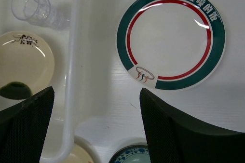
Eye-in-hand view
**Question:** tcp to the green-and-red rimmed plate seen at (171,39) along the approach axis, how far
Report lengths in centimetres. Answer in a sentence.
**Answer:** For the fingertips to be even with the green-and-red rimmed plate seen at (171,39), the arm must advance 20.0 centimetres.

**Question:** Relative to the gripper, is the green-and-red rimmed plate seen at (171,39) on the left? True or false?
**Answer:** false

